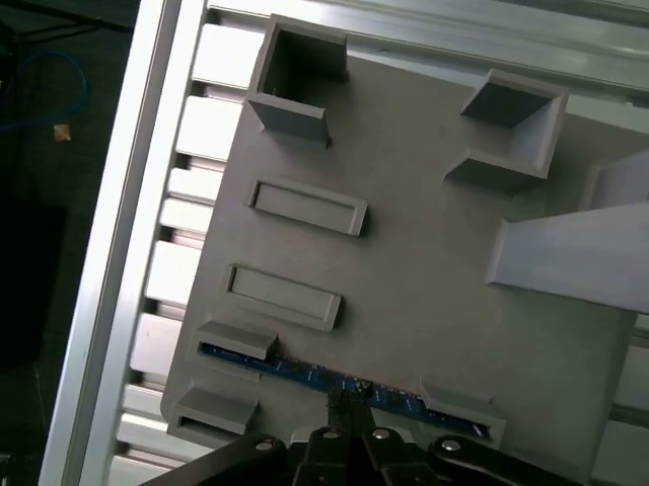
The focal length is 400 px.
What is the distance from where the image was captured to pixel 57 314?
1.071 metres

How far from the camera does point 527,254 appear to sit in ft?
0.537

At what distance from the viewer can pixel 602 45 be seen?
202 mm

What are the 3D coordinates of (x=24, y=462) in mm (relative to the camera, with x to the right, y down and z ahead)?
(-726, 521, 969)

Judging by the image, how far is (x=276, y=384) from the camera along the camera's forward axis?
0.204m

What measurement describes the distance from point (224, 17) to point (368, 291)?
0.166m

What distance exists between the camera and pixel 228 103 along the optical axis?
21.2 cm

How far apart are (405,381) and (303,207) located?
100mm

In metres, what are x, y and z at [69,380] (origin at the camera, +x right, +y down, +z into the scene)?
(-0.138, 0.072, 0.216)

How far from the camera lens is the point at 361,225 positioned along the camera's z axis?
7.50 inches

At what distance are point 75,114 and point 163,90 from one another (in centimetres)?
106.5

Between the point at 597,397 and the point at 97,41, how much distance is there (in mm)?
1302

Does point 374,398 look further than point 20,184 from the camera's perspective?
No

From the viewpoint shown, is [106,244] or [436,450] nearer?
[436,450]

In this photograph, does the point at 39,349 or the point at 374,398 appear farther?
the point at 39,349

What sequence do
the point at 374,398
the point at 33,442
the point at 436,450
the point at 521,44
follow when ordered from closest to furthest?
the point at 436,450 → the point at 374,398 → the point at 521,44 → the point at 33,442

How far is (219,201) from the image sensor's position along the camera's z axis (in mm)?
206

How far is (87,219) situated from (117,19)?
1.776ft

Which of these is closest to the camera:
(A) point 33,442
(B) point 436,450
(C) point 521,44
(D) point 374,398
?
(B) point 436,450

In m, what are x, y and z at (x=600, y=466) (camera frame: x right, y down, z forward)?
(0.141, 0.111, 0.202)

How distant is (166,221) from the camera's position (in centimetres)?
21.5

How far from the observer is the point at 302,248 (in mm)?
203

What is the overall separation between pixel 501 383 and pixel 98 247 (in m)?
0.221
